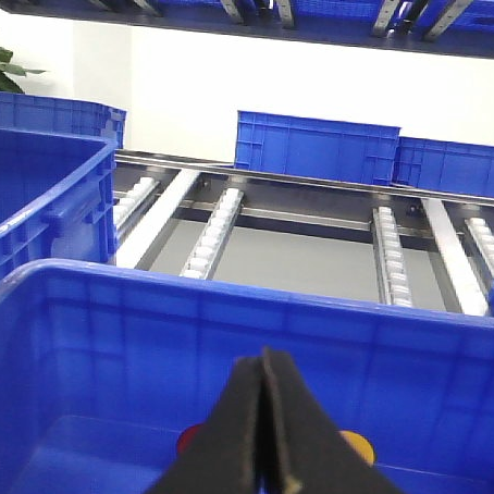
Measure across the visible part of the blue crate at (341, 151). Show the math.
Actual span ≈ 37.8 cm
Opposite edges: (237, 140), (393, 156)
Span in pixels = sqrt((393 - 237)^2 + (156 - 140)^2) = 157 px
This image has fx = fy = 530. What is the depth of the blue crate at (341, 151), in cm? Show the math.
Depth = focal length * actual span / span in pixels = 530 * 37.8 / 157 = 127.6 cm
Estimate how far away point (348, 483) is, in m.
0.07
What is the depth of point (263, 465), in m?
0.10
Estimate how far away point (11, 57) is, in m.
2.38
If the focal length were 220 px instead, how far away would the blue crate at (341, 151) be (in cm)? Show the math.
Depth = focal length * actual span / span in pixels = 220 * 37.8 / 157 = 53.0 cm
